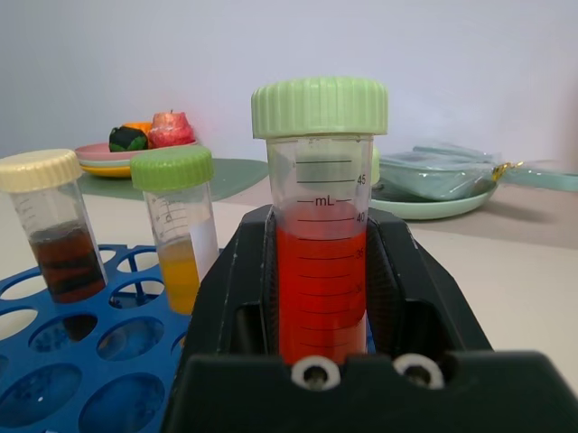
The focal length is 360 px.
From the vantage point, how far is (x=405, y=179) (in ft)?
1.238

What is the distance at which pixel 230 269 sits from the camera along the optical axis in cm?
7.3

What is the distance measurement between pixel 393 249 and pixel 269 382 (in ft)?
0.130

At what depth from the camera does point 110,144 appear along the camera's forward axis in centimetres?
59.4

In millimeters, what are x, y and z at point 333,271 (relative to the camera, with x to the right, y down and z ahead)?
(12, 14, 88)

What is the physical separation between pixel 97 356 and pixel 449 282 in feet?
0.443

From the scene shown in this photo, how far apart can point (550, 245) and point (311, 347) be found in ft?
1.008

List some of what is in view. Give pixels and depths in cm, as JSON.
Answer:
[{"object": "upright red tube", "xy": [322, 226], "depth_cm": 8.5}]

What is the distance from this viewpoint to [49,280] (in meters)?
0.174

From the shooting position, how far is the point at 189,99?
0.672 m

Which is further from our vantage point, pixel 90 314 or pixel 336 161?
pixel 90 314

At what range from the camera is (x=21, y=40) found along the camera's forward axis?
783 millimetres

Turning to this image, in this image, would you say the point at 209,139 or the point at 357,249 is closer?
the point at 357,249

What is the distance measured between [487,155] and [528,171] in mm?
93

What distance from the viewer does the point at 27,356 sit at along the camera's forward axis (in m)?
0.143

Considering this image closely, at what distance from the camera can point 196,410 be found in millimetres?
51

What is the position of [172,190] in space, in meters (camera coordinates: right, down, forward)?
(-0.045, -0.010, 0.143)

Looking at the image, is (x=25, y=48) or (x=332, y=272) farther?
(x=25, y=48)
